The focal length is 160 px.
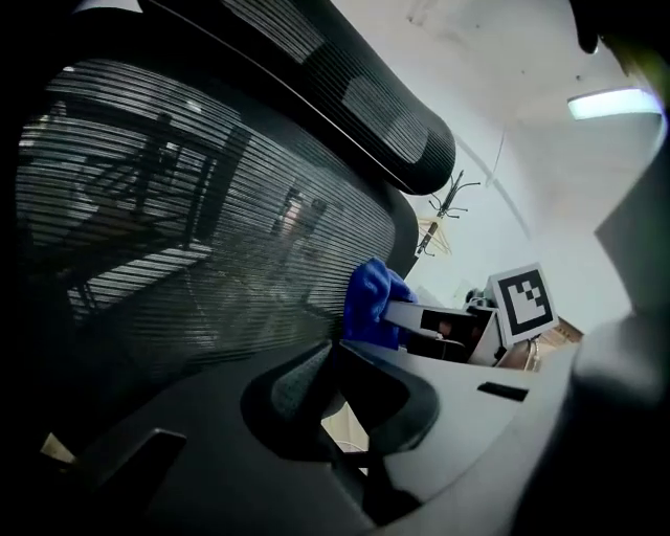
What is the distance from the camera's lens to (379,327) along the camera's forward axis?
182 millimetres

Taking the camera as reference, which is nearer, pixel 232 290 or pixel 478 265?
pixel 232 290

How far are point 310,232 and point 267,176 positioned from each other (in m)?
0.065

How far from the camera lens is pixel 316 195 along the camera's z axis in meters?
0.142

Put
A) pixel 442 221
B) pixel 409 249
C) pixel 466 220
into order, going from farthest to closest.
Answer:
pixel 466 220 > pixel 442 221 > pixel 409 249

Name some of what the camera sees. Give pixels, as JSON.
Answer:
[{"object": "mesh", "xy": [209, 241]}, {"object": "cloth", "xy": [369, 305]}]

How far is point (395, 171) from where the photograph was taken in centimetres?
16.5

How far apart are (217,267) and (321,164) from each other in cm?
12.4

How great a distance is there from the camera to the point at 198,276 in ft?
0.304

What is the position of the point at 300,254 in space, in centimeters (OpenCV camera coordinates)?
(-3.2, -1.0, 15.5)

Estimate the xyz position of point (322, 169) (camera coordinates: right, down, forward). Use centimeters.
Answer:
(-1.0, -9.0, 13.4)

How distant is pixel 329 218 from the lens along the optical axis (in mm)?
162

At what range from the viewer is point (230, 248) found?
0.106 metres

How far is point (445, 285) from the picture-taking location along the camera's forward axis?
142.4 cm

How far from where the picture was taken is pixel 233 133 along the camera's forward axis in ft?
0.253

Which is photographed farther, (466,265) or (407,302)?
(466,265)

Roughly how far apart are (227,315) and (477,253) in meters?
2.054

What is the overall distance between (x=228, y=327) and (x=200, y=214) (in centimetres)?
9.8
